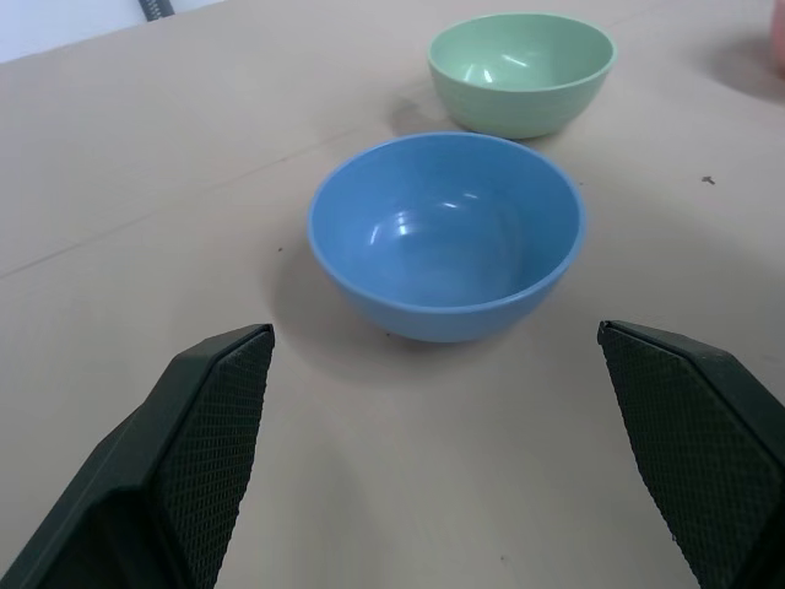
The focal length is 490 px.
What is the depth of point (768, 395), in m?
0.067
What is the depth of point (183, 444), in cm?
6.3
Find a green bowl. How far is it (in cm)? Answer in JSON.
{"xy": [519, 74], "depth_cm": 39.0}
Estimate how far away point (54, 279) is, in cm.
30.5
